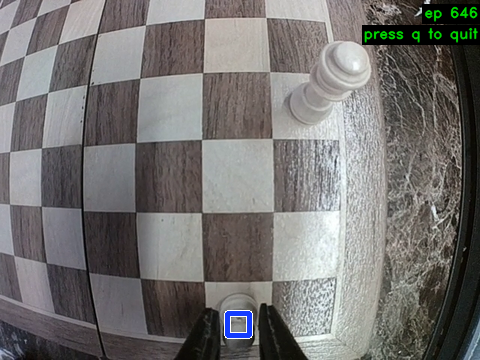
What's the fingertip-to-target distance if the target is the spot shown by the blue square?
Something like 1.1 cm.
